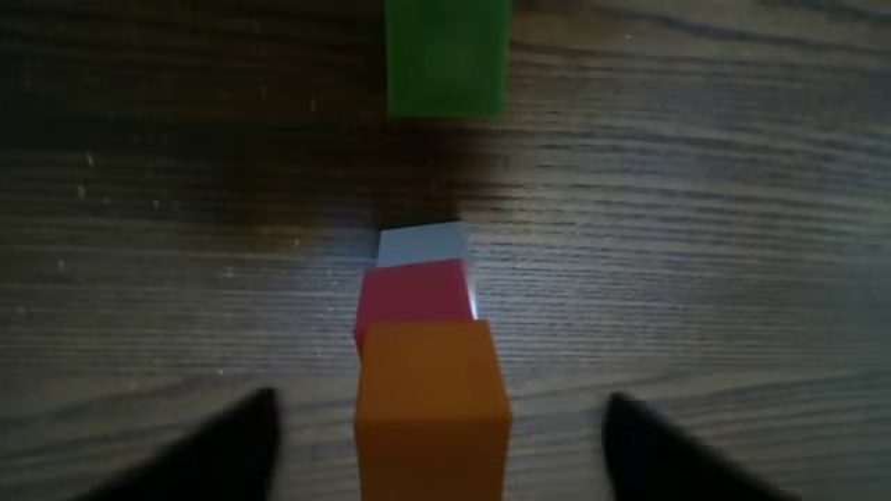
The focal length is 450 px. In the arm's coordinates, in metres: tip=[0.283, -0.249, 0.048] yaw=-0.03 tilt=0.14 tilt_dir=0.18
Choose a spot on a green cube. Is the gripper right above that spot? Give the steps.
Green cube: at (447, 34)
Where the gripper would land: (436, 418)
Offset right in the image ≈ 0.006 m
Offset up in the image ≈ 0.074 m
Image right, in the arm's axes = (cos(yaw), sin(yaw)) = (cos(-0.03), sin(-0.03)) = (1.000, -0.030)
Image up, in the arm's axes = (-sin(yaw), cos(yaw)) = (0.030, 1.000)
Move = offset right * image right + offset up * image up = 0.006 * (1.000, -0.030) + 0.074 * (0.030, 1.000) = (0.008, 0.074) m
Goal = tip + move = (0.283, -0.249) + (0.008, 0.074) = (0.291, -0.175) m
Length of the move = sqrt(0.008^2 + 0.074^2) = 0.074 m
Lined up (within 0.02 m)? 0.074 >= 0.02, so no
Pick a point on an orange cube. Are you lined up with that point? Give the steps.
Orange cube: at (432, 402)
Where the gripper would land: (436, 418)
Offset right in the image ≈ -0.001 m
Offset up in the image ≈ 0.016 m
Image right, in the arm's axes = (cos(yaw), sin(yaw)) = (cos(-0.03), sin(-0.03)) = (1.000, -0.030)
Image up, in the arm's axes = (-sin(yaw), cos(yaw)) = (0.030, 1.000)
Move = offset right * image right + offset up * image up = -0.001 * (1.000, -0.030) + 0.016 * (0.030, 1.000) = (-0.001, 0.016) m
Goal = tip + move = (0.283, -0.249) + (-0.001, 0.016) = (0.282, -0.233) m
Length of the move = sqrt((-0.001)^2 + 0.016^2) = 0.016 m
Lined up (within 0.02 m)? 0.016 < 0.02, so yes
